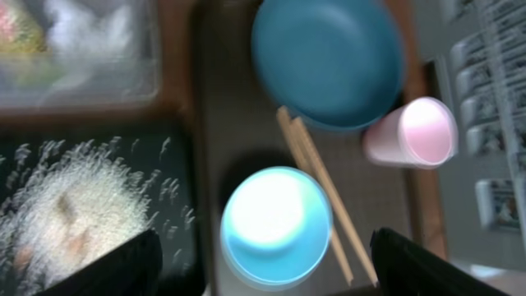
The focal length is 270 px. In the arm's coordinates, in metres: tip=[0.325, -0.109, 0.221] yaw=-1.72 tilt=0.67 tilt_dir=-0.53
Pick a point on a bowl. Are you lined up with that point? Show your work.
Bowl: pixel (276, 221)
Going straight down, the gripper lands at: (208, 206)
Error right in the picture: about 0.082 m
Error up in the picture: about -0.019 m
Picture right, in the arm's axes = (cos(yaw), sin(yaw)) = (cos(-1.72), sin(-1.72)) = (-0.149, -0.989)
Picture up, in the arm's axes = (-sin(yaw), cos(yaw)) = (0.989, -0.149)
Move = error right * picture right + error up * picture up = 0.082 * (-0.149, -0.989) + (-0.019) * (0.989, -0.149) = (-0.031, -0.078) m
New position = tip + move = (0.325, -0.109) + (-0.031, -0.078) = (0.294, -0.187) m
Length of the move = sqrt((-0.031)^2 + (-0.078)^2) = 0.084 m
Lined up (within 0.02 m)? 0.084 >= 0.02, so no
